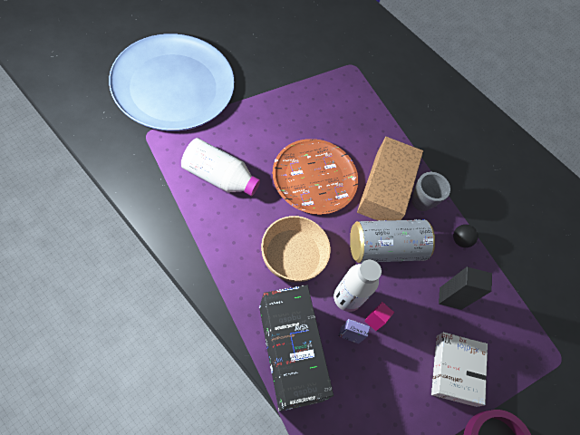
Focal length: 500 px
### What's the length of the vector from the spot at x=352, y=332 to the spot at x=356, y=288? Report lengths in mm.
70 millimeters

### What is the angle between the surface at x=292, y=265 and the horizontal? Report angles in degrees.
0 degrees

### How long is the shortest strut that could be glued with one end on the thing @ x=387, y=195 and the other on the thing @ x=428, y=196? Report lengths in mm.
5 millimeters

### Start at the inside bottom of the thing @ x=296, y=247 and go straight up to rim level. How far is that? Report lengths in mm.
31 millimeters

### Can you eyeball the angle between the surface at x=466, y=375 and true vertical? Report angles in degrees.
90 degrees

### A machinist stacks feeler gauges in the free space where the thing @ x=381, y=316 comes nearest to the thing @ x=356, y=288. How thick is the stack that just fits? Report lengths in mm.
19 millimeters

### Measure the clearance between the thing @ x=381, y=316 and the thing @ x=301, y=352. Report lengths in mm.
93 millimeters

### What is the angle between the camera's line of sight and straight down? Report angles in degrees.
27 degrees

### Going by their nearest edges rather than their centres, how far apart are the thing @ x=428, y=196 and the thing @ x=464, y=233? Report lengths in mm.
50 millimeters

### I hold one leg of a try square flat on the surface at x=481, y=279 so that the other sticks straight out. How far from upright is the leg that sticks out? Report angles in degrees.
0 degrees

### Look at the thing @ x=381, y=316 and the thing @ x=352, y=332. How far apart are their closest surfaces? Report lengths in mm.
20 millimeters

